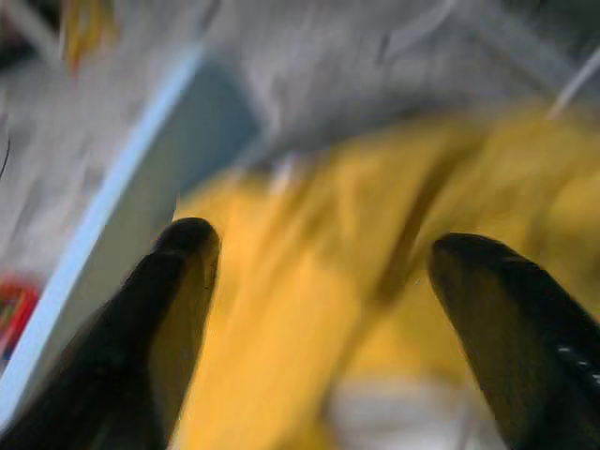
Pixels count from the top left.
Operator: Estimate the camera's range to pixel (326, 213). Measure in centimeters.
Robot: 23.0 centimeters
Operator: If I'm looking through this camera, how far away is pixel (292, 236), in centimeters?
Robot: 23.6 centimeters
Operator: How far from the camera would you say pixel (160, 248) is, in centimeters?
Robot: 8.3 centimeters
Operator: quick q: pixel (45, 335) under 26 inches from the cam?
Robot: yes
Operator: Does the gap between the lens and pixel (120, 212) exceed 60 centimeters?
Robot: no
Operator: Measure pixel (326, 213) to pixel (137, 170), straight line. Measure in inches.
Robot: 7.1 inches
